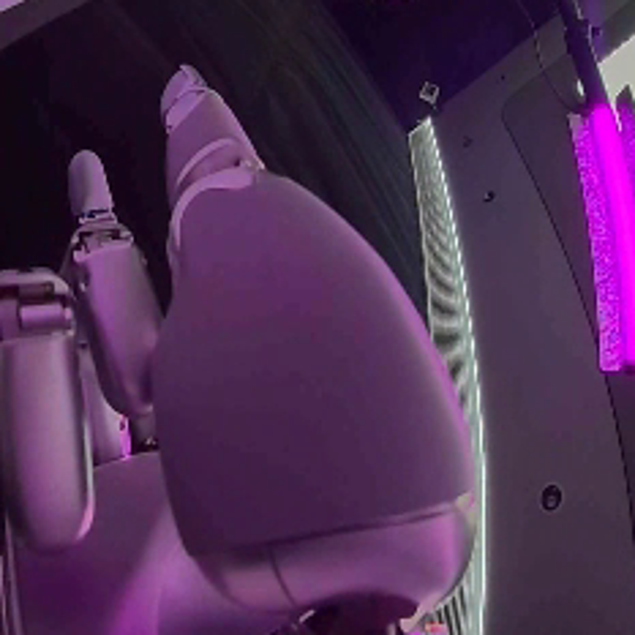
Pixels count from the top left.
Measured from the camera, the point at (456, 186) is 286cm away.
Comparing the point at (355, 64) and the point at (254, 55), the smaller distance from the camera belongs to the point at (254, 55).
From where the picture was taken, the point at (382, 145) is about 255cm away.
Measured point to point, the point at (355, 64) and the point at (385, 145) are 61cm apart.
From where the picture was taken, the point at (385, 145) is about 261cm away.
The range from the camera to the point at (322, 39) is 215cm.
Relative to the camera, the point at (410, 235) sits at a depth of 249cm.
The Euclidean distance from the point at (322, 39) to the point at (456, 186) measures 141cm.
